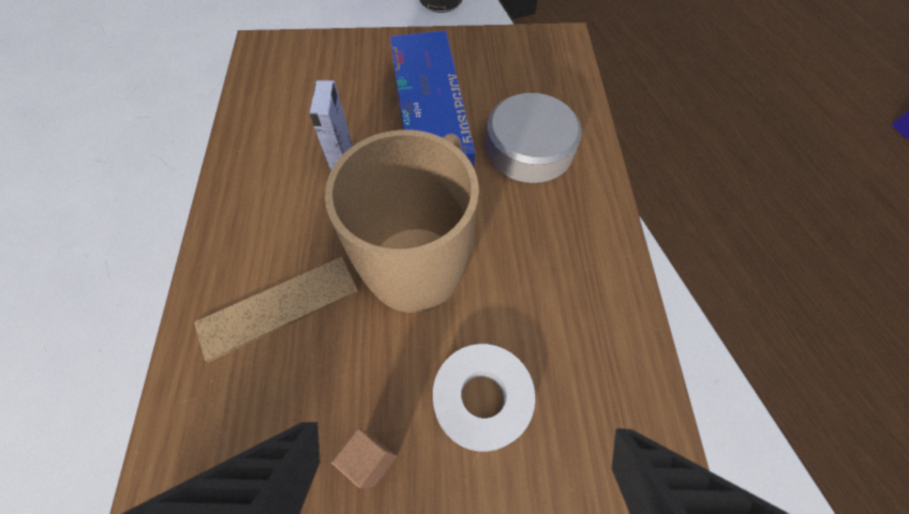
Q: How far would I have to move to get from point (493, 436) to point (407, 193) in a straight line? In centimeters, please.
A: ~19 cm.
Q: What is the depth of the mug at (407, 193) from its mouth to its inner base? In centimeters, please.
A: ~11 cm.
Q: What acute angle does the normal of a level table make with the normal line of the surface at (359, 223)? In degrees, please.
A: ~87 deg.
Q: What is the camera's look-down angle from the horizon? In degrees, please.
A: ~63 deg.
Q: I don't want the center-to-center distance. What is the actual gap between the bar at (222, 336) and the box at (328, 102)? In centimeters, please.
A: ~7 cm.
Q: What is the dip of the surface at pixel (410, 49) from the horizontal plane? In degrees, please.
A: ~0 deg.
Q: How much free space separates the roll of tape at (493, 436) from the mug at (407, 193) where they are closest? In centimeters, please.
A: ~4 cm.
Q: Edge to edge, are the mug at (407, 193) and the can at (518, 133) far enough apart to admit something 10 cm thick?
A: No.
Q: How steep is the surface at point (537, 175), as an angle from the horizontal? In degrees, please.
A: ~90 deg.
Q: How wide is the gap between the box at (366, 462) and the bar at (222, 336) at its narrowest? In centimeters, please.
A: ~11 cm.
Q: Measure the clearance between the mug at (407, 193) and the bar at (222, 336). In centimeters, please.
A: ~1 cm.
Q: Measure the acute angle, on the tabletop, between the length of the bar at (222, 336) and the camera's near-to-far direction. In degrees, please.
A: ~61 deg.
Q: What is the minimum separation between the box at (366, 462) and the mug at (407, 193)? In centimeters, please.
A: ~9 cm.
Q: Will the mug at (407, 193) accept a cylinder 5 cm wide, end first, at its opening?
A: Yes.
